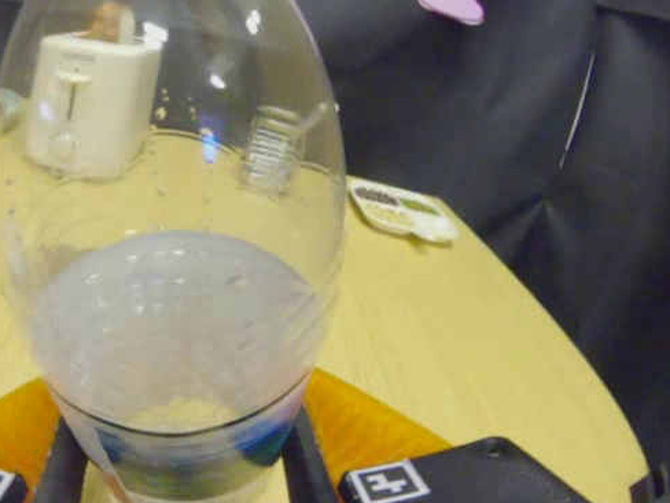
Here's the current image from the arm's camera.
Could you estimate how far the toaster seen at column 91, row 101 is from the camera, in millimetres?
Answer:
I'd estimate 51 millimetres.
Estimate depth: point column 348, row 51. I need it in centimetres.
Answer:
Looks like 73.2 centimetres.
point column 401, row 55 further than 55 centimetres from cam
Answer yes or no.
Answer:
Yes
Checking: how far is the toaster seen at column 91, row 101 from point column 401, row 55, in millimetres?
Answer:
approx 819 millimetres
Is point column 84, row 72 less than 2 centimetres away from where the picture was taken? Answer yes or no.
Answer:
No
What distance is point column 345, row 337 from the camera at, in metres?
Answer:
I'd say 0.368 metres.
